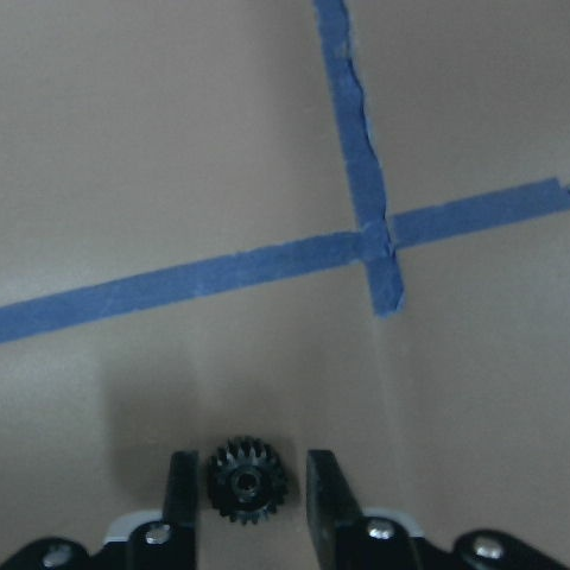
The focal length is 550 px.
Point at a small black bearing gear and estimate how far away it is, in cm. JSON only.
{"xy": [247, 487], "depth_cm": 15.4}
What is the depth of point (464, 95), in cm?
15.5
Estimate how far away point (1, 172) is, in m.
0.151
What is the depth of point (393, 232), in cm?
15.6
